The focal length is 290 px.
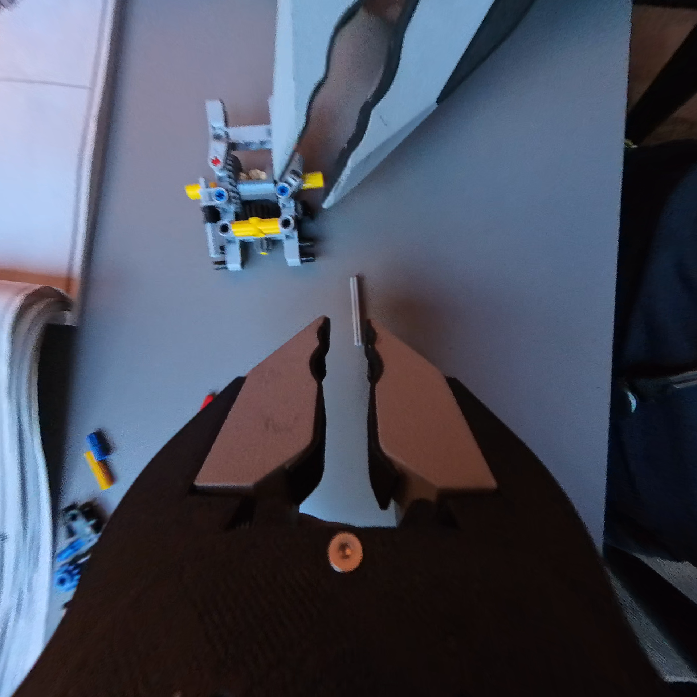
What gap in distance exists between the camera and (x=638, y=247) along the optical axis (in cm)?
19.0

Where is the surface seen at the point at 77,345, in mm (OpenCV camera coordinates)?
(-156, -2, 168)

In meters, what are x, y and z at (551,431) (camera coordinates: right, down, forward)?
(0.115, 0.047, 0.166)

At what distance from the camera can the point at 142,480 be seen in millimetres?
64

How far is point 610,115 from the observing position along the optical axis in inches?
6.90

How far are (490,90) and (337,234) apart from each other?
12.7 centimetres

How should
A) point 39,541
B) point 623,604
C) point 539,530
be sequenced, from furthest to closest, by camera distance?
point 623,604 > point 39,541 > point 539,530

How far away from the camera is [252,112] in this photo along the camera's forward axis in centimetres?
17.6

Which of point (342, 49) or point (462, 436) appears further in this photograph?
point (342, 49)

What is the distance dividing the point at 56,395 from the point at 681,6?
1.680 feet

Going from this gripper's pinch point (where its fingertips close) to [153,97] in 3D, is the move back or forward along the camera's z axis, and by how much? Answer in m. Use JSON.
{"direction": "forward", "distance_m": 0.024}

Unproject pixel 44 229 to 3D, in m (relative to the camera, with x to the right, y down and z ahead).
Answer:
(-0.173, -0.068, 0.167)

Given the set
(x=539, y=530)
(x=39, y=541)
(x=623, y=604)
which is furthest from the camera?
(x=623, y=604)

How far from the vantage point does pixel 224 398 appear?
8.7 centimetres

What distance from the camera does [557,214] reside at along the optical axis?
0.566 ft

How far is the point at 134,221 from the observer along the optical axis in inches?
6.78

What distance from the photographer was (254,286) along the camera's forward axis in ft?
0.559

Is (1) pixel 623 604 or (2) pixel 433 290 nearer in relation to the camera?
(2) pixel 433 290

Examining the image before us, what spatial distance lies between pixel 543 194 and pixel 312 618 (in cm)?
22.1

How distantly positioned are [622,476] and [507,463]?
22.5 centimetres

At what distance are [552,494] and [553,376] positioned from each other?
0.425 ft

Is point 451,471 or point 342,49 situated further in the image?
point 342,49

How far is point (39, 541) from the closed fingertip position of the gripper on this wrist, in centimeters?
20.6

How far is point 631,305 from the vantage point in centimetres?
18.4

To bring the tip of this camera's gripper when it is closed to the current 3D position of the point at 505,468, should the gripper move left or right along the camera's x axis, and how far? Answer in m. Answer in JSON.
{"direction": "right", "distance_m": 0.037}

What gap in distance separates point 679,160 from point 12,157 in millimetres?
448

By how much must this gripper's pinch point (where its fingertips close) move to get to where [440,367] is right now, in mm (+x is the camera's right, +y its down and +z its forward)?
(53, 26, 16)
